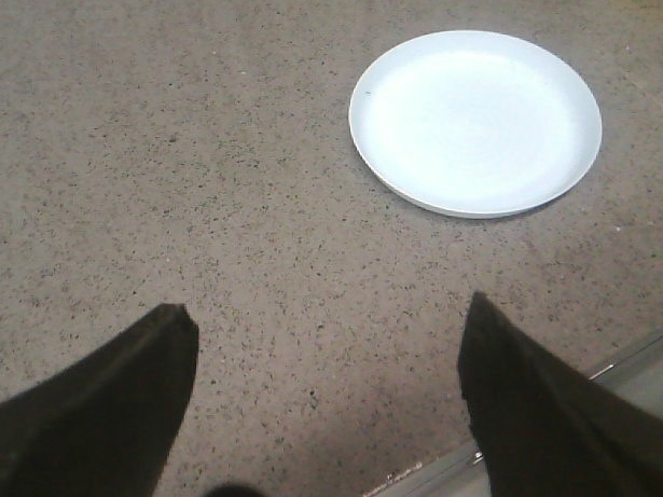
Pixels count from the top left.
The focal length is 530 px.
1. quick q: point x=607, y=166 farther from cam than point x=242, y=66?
no
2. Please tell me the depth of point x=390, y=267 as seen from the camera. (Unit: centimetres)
35.5 centimetres
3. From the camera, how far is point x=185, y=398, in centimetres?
11.2 centimetres
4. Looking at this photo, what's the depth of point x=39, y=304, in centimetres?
35.6 centimetres
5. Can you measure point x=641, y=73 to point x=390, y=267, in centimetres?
27.2 centimetres
